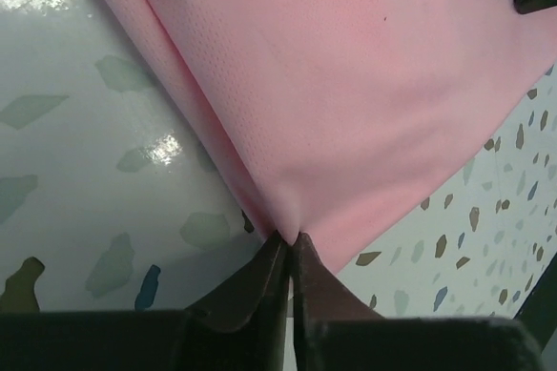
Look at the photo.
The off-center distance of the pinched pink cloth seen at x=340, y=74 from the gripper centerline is 0.019m to the right.
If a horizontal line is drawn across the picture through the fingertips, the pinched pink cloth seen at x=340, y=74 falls above it.
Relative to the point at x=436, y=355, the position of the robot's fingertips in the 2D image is higher.
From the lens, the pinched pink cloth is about 0.140m away.
